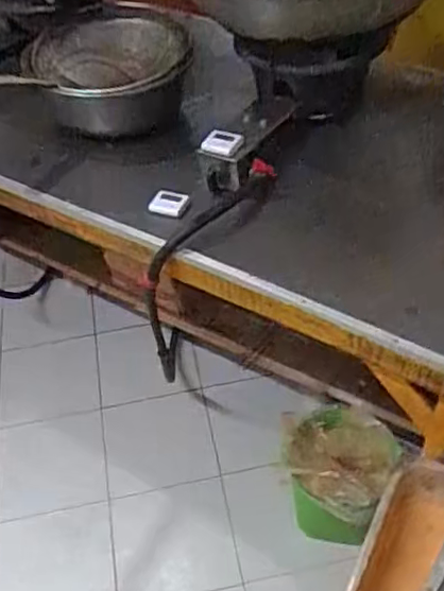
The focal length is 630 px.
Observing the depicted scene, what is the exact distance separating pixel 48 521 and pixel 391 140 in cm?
124.4

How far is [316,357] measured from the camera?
59.29 inches

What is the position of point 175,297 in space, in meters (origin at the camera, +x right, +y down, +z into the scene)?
(-0.119, 0.009, 1.647)

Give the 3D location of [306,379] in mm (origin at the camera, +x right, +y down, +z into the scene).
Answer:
(218, 218, 1601)

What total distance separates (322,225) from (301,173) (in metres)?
0.134

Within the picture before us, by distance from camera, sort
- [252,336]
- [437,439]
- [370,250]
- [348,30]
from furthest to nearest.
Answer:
[252,336], [370,250], [348,30], [437,439]

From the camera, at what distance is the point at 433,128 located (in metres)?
1.286

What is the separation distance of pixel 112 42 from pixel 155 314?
714 millimetres

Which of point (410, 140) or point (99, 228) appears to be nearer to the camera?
point (99, 228)

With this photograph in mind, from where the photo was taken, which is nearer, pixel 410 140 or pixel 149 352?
pixel 410 140

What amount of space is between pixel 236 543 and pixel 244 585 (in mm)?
104

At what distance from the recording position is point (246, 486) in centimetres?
158.9

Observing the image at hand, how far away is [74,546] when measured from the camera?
60.98 inches

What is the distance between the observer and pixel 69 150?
4.075 feet

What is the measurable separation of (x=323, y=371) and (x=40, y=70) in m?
0.892

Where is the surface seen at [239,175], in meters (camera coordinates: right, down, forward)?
(0.032, -0.209, 1.145)

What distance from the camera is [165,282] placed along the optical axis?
1.638 meters

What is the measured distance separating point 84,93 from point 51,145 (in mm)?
119

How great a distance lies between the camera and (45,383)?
1906 mm

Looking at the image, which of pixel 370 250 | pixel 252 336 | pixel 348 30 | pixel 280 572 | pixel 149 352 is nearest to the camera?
pixel 348 30

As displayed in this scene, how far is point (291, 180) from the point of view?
1151 millimetres

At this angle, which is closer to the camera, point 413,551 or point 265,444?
point 413,551

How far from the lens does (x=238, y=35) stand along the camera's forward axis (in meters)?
1.266
